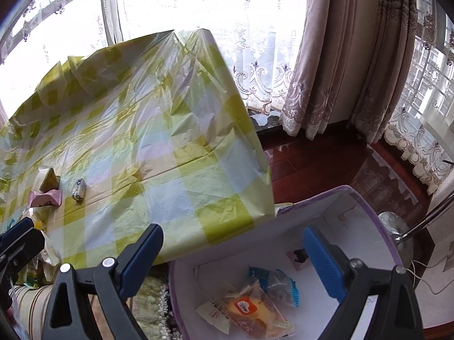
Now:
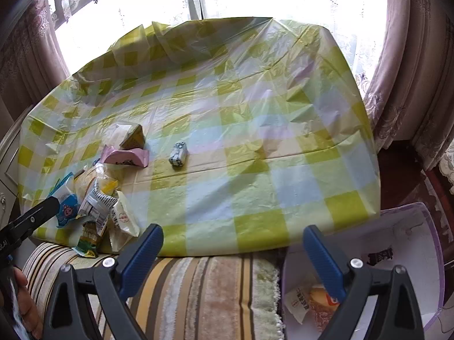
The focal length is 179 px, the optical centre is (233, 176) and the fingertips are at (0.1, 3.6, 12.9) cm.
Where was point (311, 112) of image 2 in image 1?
[190, 120]
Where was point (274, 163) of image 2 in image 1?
[148, 183]
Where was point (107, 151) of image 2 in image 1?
[32, 196]
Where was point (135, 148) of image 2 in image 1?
[51, 189]
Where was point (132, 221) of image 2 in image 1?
[50, 254]
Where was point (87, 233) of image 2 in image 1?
[30, 269]
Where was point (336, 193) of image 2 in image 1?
[210, 202]
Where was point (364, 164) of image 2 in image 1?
[241, 164]
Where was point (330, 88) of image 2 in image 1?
[206, 91]
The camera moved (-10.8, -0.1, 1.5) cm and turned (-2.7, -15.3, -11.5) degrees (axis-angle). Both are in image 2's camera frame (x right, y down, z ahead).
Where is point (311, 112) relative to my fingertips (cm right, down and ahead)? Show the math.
Same point in image 1: (190, 120)
Lens distortion: too large to triangulate
Depth by eye ~ 27.1 cm
Right of the camera ~ 13.4 cm
Down from the camera ~ -11.0 cm
From the fingertips = (right, down, depth) - fingertips = (13.4, -11.0, 27.1) - (0.1, 3.6, 12.9) = (13.3, -14.6, 14.2) cm
Between the fingers? no
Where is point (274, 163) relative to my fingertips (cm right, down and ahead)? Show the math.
Same point in image 1: (148, 183)
Lens distortion: too large to triangulate
Depth by eye ~ 23.8 cm
Right of the camera ~ 5.6 cm
Down from the camera ~ -1.7 cm
From the fingertips = (right, down, depth) - fingertips = (5.6, -1.7, 23.8) - (0.1, 3.6, 12.9) = (5.5, -5.3, 10.9) cm
Between the fingers? no
